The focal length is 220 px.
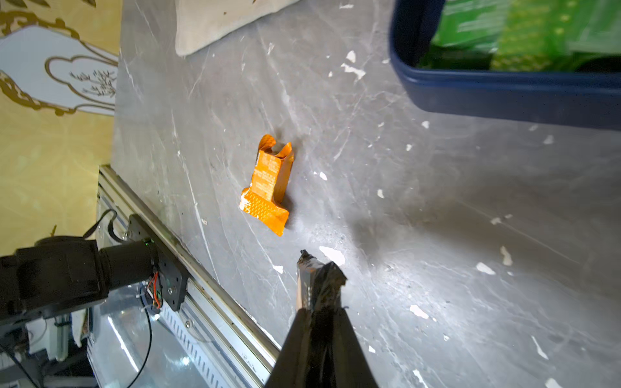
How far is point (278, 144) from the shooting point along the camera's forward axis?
225 mm

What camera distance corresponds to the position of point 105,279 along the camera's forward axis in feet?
1.01

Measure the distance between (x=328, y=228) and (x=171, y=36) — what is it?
36.5 centimetres

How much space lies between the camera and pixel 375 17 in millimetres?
169

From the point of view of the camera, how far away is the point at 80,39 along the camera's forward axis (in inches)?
16.73

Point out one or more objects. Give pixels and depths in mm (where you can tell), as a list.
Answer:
- black cookie packet [318, 282]
- orange cookie packet [269, 184]: 210 mm

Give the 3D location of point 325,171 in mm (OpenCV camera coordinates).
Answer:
(11, -20, 197)

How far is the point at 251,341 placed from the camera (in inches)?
10.17

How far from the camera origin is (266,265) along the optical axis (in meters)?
0.24

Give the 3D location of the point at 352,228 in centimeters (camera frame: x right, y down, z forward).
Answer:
(3.3, 2.7, 18.6)

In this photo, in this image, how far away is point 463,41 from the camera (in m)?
0.12

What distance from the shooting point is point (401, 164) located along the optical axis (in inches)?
6.45

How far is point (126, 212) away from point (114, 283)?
0.560ft

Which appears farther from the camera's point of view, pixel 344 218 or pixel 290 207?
pixel 290 207

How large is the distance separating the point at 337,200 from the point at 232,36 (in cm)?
22.2

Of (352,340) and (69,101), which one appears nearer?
(352,340)

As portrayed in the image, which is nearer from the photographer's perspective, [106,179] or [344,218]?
[344,218]

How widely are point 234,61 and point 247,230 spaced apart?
185 millimetres
